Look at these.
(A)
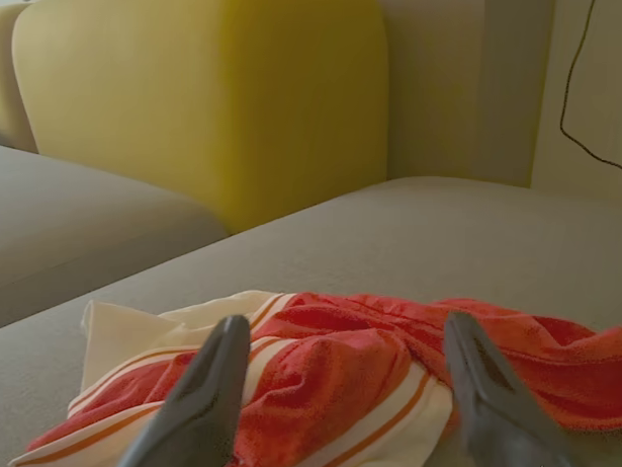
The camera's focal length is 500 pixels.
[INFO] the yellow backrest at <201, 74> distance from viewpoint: 72.6 centimeters
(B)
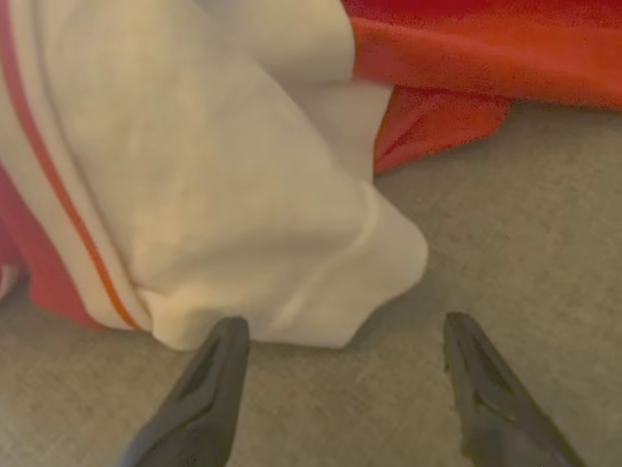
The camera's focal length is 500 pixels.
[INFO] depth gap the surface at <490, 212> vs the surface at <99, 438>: 2.3 centimeters
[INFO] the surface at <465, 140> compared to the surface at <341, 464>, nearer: the surface at <341, 464>
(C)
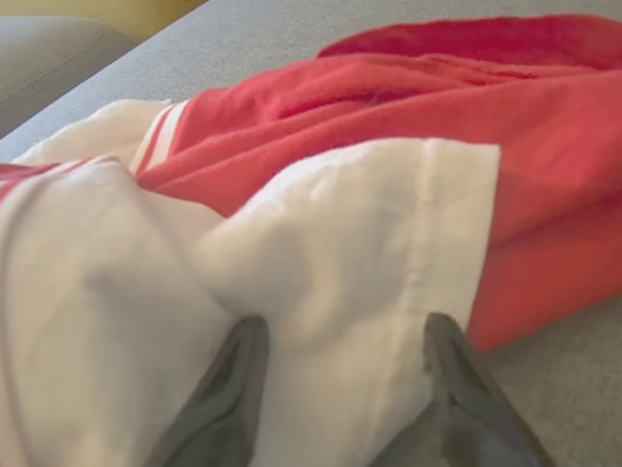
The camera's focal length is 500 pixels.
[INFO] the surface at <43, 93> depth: 52.3 centimeters
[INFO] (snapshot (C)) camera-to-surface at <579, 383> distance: 12.8 centimeters
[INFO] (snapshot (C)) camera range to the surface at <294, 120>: 15.3 centimeters
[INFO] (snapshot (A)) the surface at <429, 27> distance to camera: 74.1 centimeters
